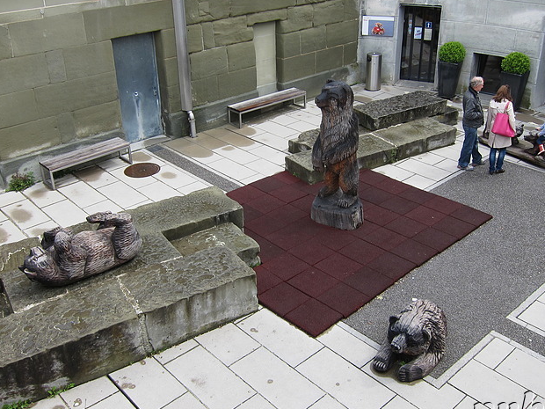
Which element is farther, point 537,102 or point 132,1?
point 537,102

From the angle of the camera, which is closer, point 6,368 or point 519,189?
point 6,368

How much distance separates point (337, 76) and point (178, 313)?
33.3 feet

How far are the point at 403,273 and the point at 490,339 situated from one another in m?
1.49

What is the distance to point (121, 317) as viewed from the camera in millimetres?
6517

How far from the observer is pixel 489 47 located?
14.3 meters

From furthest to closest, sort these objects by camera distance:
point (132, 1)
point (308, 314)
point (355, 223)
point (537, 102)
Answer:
1. point (537, 102)
2. point (132, 1)
3. point (355, 223)
4. point (308, 314)

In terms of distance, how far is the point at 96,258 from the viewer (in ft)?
23.3

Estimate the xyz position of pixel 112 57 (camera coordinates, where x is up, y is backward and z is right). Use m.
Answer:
(2.75, -11.40, -3.01)

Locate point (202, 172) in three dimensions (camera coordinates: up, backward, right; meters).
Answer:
(0.59, -11.36, -1.30)

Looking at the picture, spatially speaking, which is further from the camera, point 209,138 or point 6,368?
point 209,138

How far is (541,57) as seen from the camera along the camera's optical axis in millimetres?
13451

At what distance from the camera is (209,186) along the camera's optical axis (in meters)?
10.8

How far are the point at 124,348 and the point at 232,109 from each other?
7.53m

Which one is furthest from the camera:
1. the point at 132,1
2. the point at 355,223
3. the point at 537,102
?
the point at 537,102

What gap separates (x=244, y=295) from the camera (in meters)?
7.37

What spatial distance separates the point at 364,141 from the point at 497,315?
502 cm

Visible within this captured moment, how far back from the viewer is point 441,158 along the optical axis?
11.7 meters

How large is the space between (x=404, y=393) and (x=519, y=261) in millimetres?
3178

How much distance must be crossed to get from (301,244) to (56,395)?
12.7ft

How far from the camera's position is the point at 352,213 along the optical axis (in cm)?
903

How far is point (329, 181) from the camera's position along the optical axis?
9026mm

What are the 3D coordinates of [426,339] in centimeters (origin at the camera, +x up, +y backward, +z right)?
(-142, -641, 162)
